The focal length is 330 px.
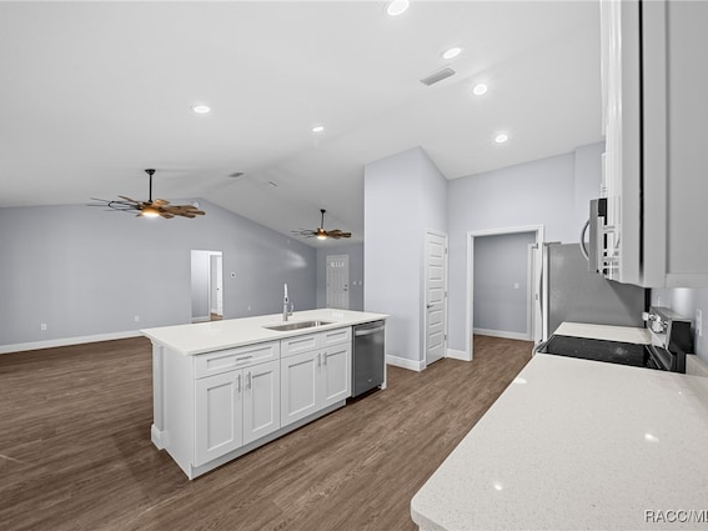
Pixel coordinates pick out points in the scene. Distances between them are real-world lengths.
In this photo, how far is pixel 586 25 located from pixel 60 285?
8.43m

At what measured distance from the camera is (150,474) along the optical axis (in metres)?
2.22

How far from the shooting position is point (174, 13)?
183 cm

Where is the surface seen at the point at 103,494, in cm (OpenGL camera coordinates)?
(-160, -146, -202)

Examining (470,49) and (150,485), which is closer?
(150,485)

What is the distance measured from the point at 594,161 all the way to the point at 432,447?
3964 millimetres

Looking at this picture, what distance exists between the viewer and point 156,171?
191 inches

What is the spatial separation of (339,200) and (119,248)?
189 inches

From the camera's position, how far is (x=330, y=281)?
36.0 ft

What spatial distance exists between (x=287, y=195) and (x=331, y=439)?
536 cm

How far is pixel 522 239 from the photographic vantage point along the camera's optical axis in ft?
22.5

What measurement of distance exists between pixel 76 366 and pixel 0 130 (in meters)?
3.53

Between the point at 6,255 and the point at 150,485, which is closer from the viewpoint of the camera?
the point at 150,485

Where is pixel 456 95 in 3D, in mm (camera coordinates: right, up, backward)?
(1021, 1709, -3379)

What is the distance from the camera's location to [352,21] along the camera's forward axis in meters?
2.14

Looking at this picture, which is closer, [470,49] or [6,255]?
[470,49]

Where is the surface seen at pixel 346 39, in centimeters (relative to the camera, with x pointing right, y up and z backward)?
(-6, 158, -230)

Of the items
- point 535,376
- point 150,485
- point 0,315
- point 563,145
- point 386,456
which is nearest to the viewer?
point 535,376

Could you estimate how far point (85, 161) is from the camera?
3875 millimetres

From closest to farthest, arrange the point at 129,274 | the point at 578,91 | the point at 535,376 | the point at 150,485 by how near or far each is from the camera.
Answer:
the point at 535,376 < the point at 150,485 < the point at 578,91 < the point at 129,274

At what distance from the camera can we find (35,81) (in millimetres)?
2164

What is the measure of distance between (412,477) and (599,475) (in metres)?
1.73

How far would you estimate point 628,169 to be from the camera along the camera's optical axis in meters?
0.52
